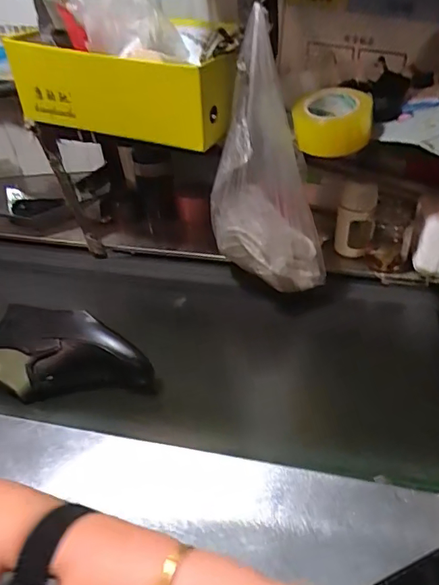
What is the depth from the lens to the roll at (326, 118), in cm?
76.9
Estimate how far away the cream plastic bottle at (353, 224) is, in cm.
96.6
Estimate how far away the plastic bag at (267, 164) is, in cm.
75.4
